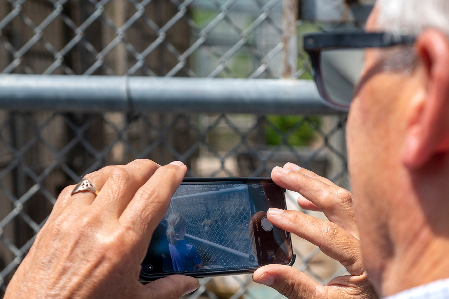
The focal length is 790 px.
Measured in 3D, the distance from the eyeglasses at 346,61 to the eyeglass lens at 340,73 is 0.6 inches.
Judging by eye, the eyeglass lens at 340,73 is 23.1 inches from the camera.
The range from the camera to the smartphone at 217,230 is 30.5 inches.
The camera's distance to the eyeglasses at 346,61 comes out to 22.5 inches.
